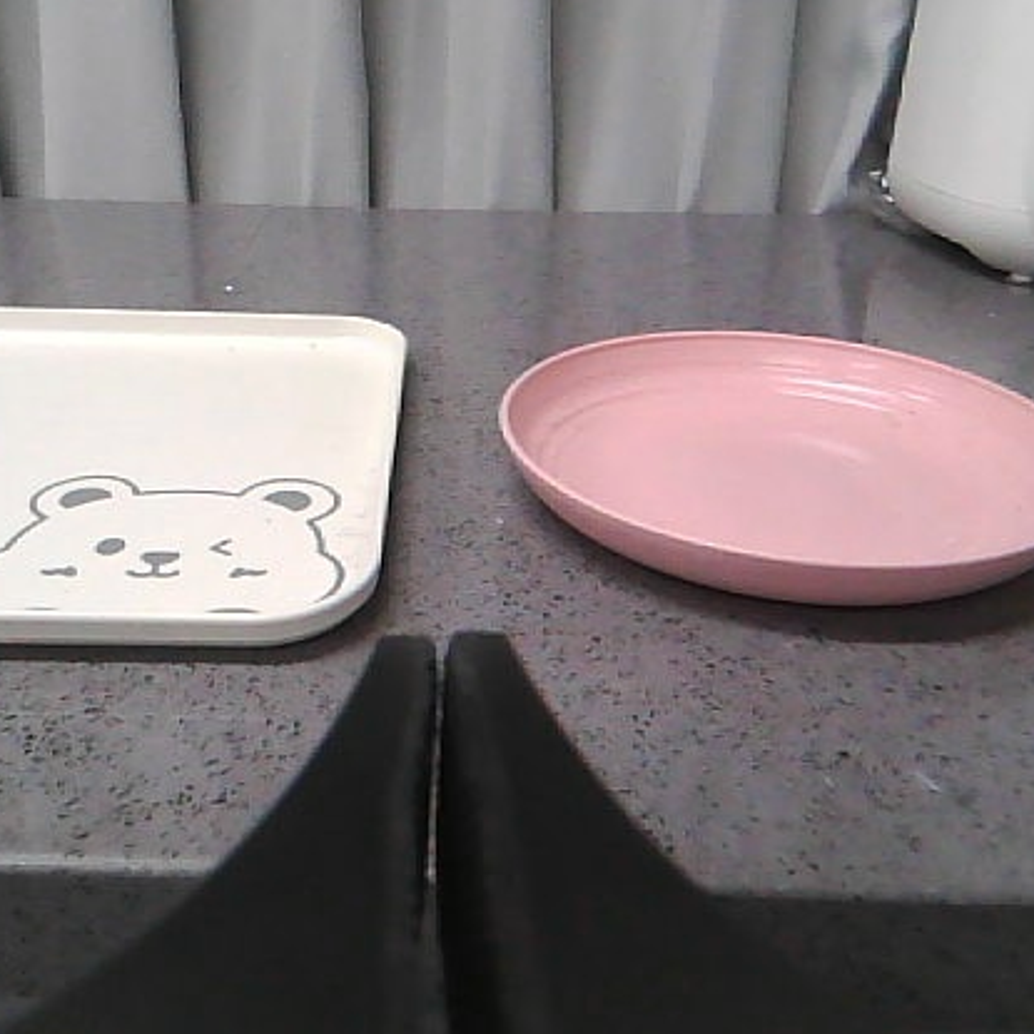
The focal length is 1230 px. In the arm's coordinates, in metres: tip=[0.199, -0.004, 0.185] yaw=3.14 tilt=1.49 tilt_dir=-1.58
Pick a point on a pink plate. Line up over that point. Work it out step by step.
Pink plate: at (746, 462)
Going straight down, the gripper lands: below the picture
Offset right in the picture ~ 0.118 m
Offset up in the picture ~ 0.302 m
Picture right, in the arm's axes = (cos(yaw), sin(yaw)) = (cos(3.14), sin(3.14)) = (-1.000, 0.002)
Picture up, in the arm's axes = (-sin(yaw), cos(yaw)) = (-0.002, -1.000)
Move = offset right * picture right + offset up * picture up = 0.118 * (-1.000, 0.002) + 0.302 * (-0.002, -1.000) = (-0.119, -0.302) m
New position = tip + move = (0.199, -0.004) + (-0.119, -0.302) = (0.080, -0.306) m
Distance to move = sqrt((-0.119)**2 + (-0.302)**2) = 0.325 m
Lined up before the move (within 0.02 m)? 0.325 >= 0.02, so no
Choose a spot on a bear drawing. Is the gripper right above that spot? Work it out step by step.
Bear drawing: at (108, 544)
Going straight down, the gripper lands: below the picture
Offset right in the picture ~ -0.101 m
Offset up in the picture ~ 0.243 m
Picture right, in the arm's axes = (cos(yaw), sin(yaw)) = (cos(3.14), sin(3.14)) = (-1.000, 0.002)
Picture up, in the arm's axes = (-sin(yaw), cos(yaw)) = (-0.002, -1.000)
Move = offset right * picture right + offset up * picture up = -0.101 * (-1.000, 0.002) + 0.243 * (-0.002, -1.000) = (0.101, -0.243) m
New position = tip + move = (0.199, -0.004) + (0.101, -0.243) = (0.300, -0.247) m
Distance to move = sqrt(0.101**2 + (-0.243)**2) = 0.263 m
Lined up (within 0.02 m)? 0.263 >= 0.02, so no
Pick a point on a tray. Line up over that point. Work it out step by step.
Tray: at (3, 474)
Going straight down, the gripper lands: below the picture
Offset right in the picture ~ -0.150 m
Offset up in the picture ~ 0.295 m
Picture right, in the arm's axes = (cos(yaw), sin(yaw)) = (cos(3.14), sin(3.14)) = (-1.000, 0.002)
Picture up, in the arm's axes = (-sin(yaw), cos(yaw)) = (-0.002, -1.000)
Move = offset right * picture right + offset up * picture up = -0.150 * (-1.000, 0.002) + 0.295 * (-0.002, -1.000) = (0.149, -0.295) m
New position = tip + move = (0.199, -0.004) + (0.149, -0.295) = (0.348, -0.299) m
Distance to move = sqrt(0.149**2 + (-0.295)**2) = 0.330 m
Lined up before the move (within 0.02 m)? 0.330 >= 0.02, so no
